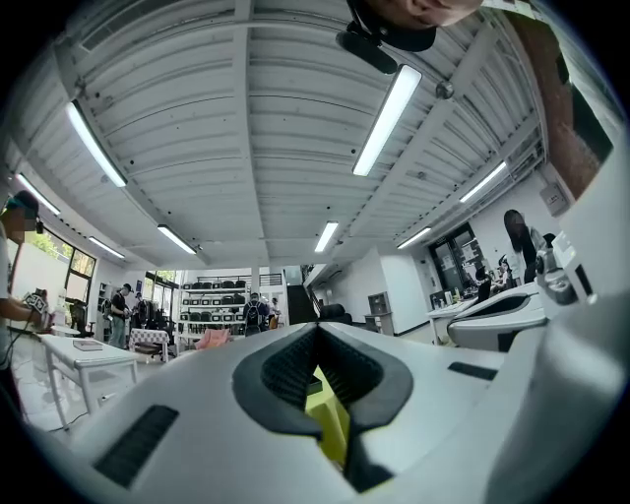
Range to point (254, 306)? 289.2 cm
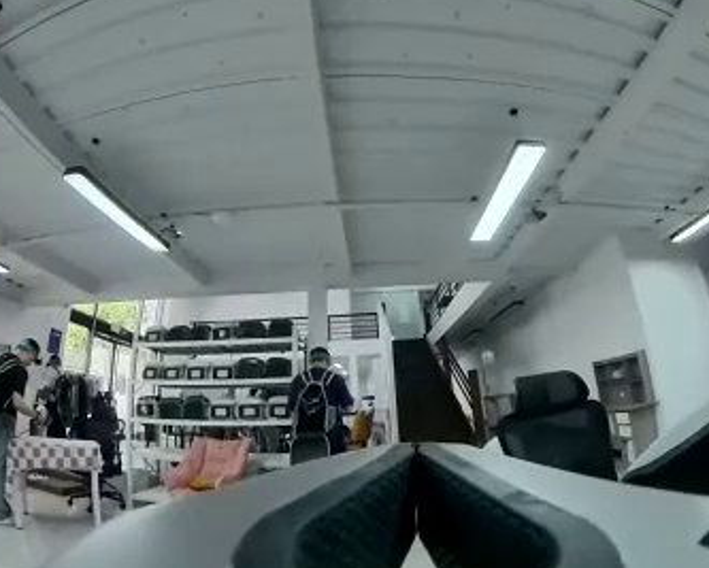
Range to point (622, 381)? 292.0 cm
